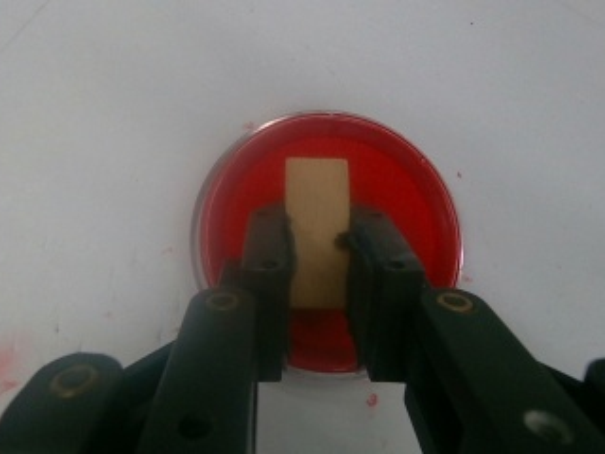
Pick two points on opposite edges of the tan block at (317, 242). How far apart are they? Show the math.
Physical size ≈ 3.4 cm
Edges: (317, 159), (317, 309)
Size in pixels = 309 - 159 = 150 px
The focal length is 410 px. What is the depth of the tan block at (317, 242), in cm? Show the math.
Depth = focal length · physical size / size in pixels = 410 · 3.4 / 150 = 9.3 cm
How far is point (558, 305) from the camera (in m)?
0.136
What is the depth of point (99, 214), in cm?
12.9
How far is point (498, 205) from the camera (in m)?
0.142
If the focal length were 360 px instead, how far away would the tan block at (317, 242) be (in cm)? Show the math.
Depth = focal length · physical size / size in pixels = 360 · 3.4 / 150 = 8.2 cm
